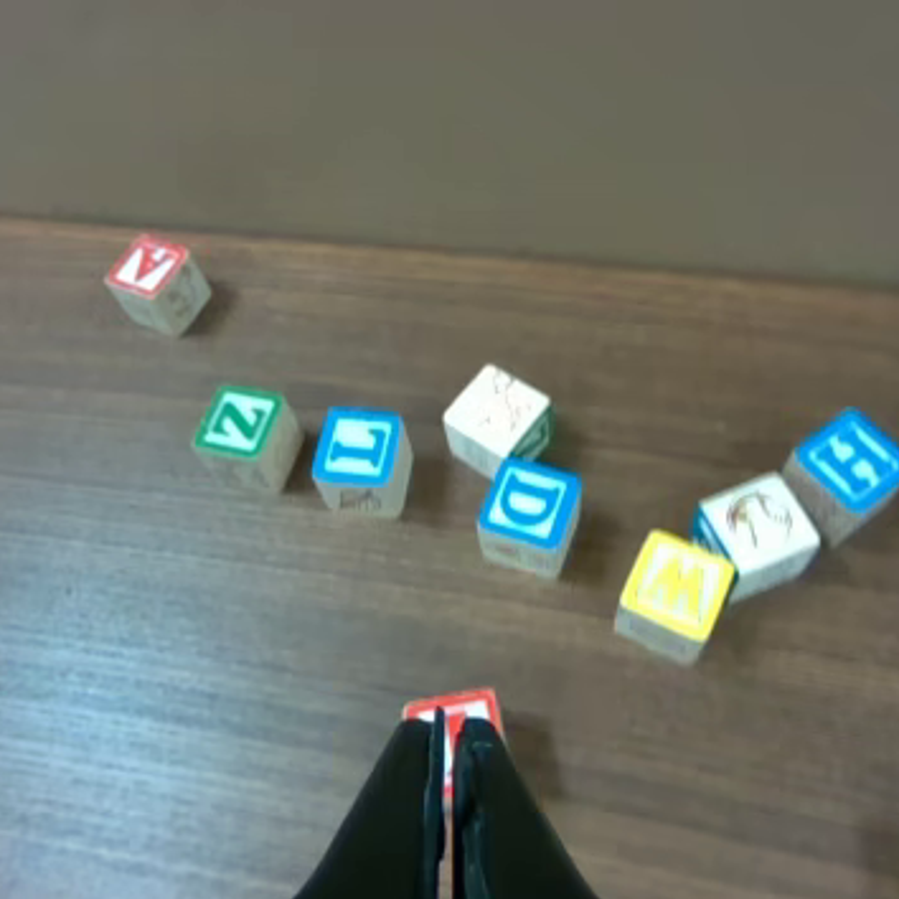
Between the bird block at x=361, y=458 and the yellow cube at x=676, y=587, how far is it?
Answer:
~5 inches
